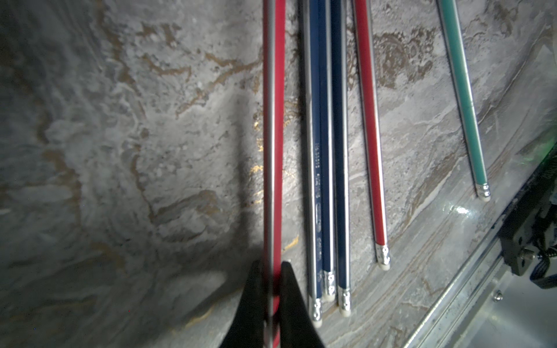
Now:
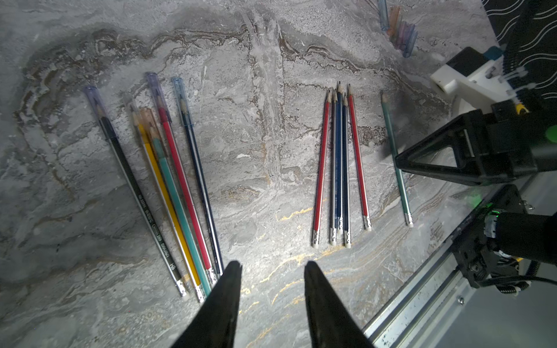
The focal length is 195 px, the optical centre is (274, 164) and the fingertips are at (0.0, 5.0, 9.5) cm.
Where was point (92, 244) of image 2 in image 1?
out of view
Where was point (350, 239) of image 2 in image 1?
[348, 294]
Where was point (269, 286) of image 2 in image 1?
out of view
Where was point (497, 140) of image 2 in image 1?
out of view
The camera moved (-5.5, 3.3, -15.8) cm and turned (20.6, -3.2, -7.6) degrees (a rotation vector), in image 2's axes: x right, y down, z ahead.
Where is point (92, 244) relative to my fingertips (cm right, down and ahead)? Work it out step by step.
In image 1: out of view, so can't triangulate
Depth ≈ 16.7 cm
Right of the camera ≈ -15.6 cm
Down from the camera ≈ 6.5 cm
Offset = (right, down, depth) − fingertips = (-15.6, 6.5, 16.7) − (0.0, 5.0, 9.5) = (-15.6, 1.5, 7.2) cm
Between the fingers? no
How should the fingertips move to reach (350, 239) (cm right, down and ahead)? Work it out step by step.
In image 1: (348, 294)
Lens distortion: small
With the camera's turn undone = (348, 294) rotated by (-20.6, 3.2, 7.6) degrees = (365, 459)
Shift in y = 459 − 239 = 220 px
Pixels from centre = 459 − 164 = 295 px
Depth = (focal length × move down − pixels from centre × move ahead) ÷ shift = (195 × 3.3 − 295 × (-15.8)) ÷ 220 = (643.5 − (-4661)) ÷ 220 = 5304.5 ÷ 220 = 24.1 cm
Right of the camera ≈ 9.4 cm
Down from the camera ≈ 8.6 cm
Offset = (right, down, depth) − fingertips = (9.4, 8.6, 24.1) − (0.0, 5.0, 9.5) = (9.4, 3.6, 14.6) cm
Between the fingers? no
